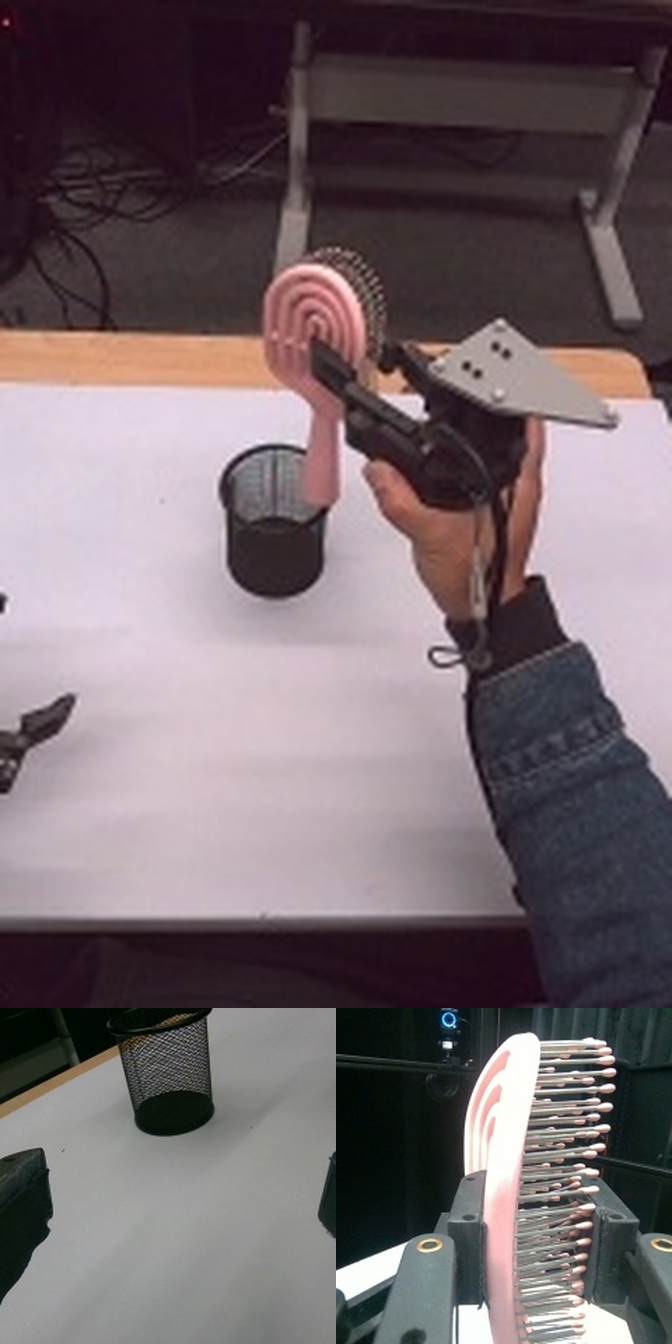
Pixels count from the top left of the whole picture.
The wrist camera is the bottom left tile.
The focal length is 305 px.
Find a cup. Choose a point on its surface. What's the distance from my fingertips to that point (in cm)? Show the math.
Where the fingertips would meet: pixel (191, 1181), depth ≈ 11.2 cm
Cup: pixel (167, 1071), depth ≈ 25.7 cm
Forward = object depth - fingertip depth = 25.7 - 11.2 = 14.5 cm
Right of the fingertips ≈ -0.7 cm
Down from the fingertips ≈ -9.0 cm
Distance = sqrt(forward^2 + right^2 + down^2) = sqrt(14.5^2 + (-0.7)^2 + (-9.0)^2) = 17.1 cm
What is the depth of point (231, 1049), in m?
0.445
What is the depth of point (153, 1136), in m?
0.298
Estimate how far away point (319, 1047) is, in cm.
40.1
